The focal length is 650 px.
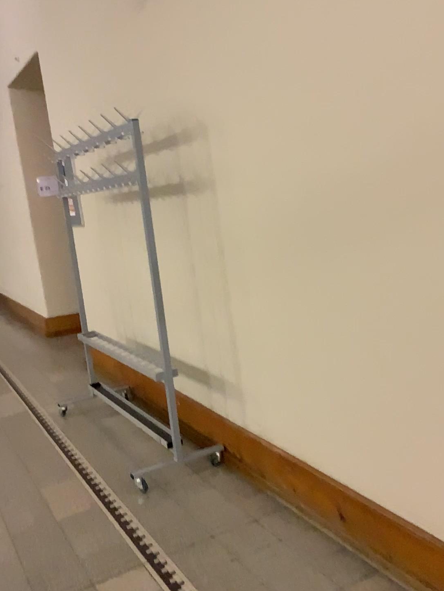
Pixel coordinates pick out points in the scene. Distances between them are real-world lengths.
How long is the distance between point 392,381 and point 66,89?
11.9 ft

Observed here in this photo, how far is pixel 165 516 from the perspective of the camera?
9.39 feet

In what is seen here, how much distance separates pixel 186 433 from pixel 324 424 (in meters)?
1.24

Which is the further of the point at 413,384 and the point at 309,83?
the point at 309,83

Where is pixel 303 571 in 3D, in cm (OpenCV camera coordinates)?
(29, 98, 234)

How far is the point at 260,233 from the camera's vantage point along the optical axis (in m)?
2.71

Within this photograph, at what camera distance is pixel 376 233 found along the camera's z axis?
2049 millimetres

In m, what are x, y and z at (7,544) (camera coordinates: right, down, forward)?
(-0.90, 1.05, 2.81)

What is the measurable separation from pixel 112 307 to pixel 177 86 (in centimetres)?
205

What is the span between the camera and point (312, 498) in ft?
8.70

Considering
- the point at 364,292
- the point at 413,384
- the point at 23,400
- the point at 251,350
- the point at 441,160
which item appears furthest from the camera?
the point at 23,400

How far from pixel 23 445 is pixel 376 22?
3.11 m

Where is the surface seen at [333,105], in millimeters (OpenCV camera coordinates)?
(364, -620, 2108)

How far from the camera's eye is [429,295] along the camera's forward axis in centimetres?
189

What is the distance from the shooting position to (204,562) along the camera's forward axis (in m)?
2.47

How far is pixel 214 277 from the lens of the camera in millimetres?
3209

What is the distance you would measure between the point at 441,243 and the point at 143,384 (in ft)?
9.67

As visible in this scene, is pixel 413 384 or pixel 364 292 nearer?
pixel 413 384

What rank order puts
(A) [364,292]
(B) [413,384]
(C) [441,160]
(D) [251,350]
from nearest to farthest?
(C) [441,160]
(B) [413,384]
(A) [364,292]
(D) [251,350]

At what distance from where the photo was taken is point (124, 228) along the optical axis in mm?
4346

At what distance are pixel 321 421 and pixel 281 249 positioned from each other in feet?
2.26

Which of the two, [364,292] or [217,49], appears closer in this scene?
[364,292]

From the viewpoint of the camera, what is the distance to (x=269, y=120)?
8.13 feet
